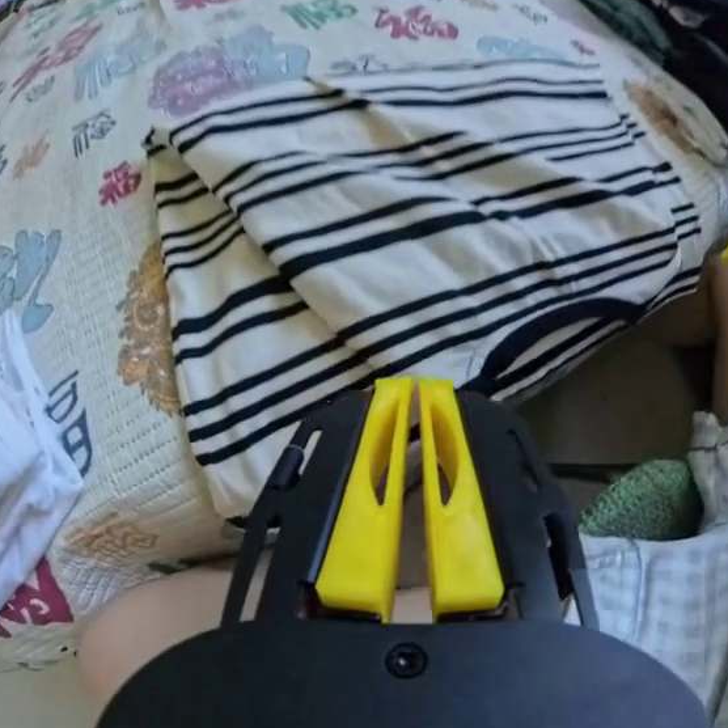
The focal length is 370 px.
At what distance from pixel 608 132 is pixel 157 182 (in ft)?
1.58

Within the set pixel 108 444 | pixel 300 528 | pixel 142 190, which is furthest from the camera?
pixel 142 190

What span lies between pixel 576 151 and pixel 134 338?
0.44 metres

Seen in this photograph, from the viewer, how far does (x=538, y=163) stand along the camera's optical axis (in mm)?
295

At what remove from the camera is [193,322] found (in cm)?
24.1

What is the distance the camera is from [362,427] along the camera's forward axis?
3.90 inches

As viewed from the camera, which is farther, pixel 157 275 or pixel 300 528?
pixel 157 275

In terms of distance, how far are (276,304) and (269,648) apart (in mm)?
221

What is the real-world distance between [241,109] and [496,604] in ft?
1.25

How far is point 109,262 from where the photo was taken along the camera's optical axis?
0.867ft

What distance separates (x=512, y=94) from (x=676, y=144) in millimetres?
269

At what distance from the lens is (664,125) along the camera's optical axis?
34.7 cm

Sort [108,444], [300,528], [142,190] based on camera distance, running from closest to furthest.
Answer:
[300,528] < [108,444] < [142,190]

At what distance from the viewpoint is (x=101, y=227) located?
0.27 meters

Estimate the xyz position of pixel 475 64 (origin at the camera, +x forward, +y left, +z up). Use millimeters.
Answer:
(337, -118, 356)

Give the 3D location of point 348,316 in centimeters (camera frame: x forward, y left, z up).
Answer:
(24.3, 1.0, 3.1)

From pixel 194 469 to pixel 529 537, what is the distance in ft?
0.71

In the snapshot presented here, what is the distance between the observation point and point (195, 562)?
25.7 centimetres

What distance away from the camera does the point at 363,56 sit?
1.082ft

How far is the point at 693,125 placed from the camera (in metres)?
0.33

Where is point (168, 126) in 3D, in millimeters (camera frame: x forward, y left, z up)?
(272, 185, 213)

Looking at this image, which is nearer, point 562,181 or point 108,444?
point 108,444

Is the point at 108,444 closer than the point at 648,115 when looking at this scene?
Yes
